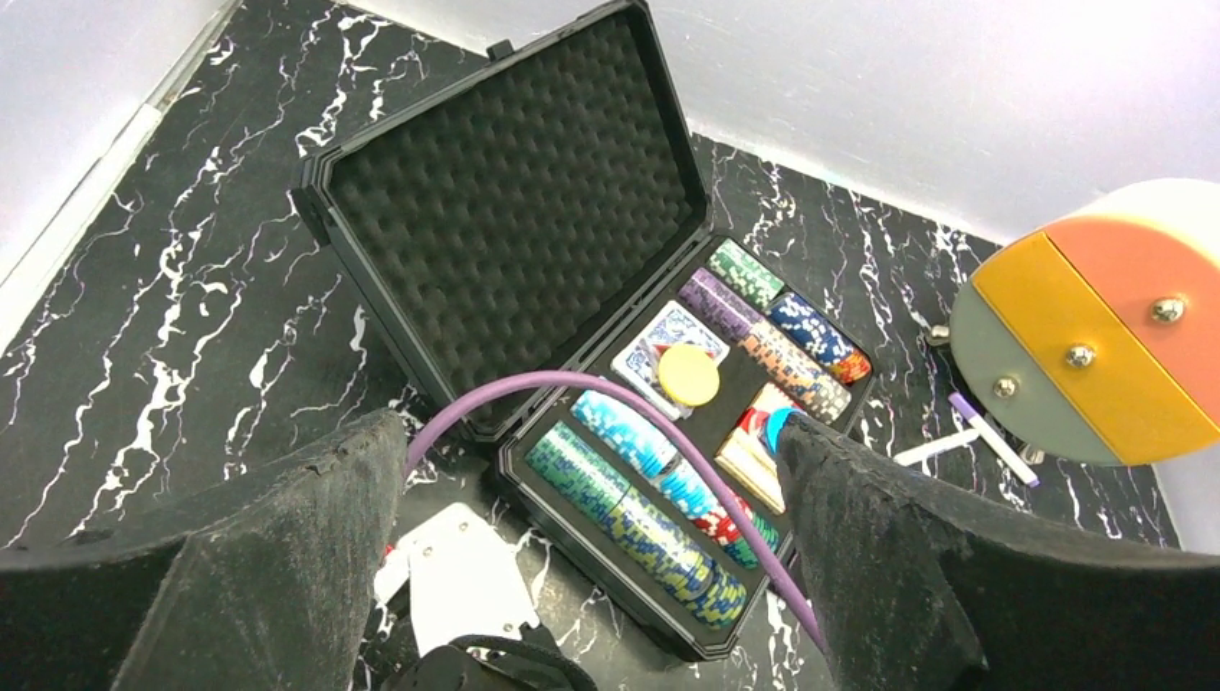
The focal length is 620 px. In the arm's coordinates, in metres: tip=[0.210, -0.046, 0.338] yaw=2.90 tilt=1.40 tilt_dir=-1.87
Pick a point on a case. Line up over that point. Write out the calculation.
Case: pixel (505, 209)
Going straight down, the gripper lands at: (433, 603)
Offset right in the picture ≈ 0.006 m
Offset up in the picture ≈ 0.253 m
Picture right, in the arm's axes = (cos(yaw), sin(yaw)) = (cos(2.90), sin(2.90)) = (-0.971, 0.239)
Picture up, in the arm's axes = (-sin(yaw), cos(yaw)) = (-0.239, -0.971)
Move = offset right × picture right + offset up × picture up = 0.006 × (-0.971, 0.239) + 0.253 × (-0.239, -0.971) = (-0.066, -0.244) m
New position = tip + move = (0.210, -0.046) + (-0.066, -0.244) = (0.144, -0.290) m
Distance to move = √((-0.066)² + (-0.244)²) = 0.253 m
Lined up to begin with (within 0.02 m)? 0.253 ≥ 0.02, so no
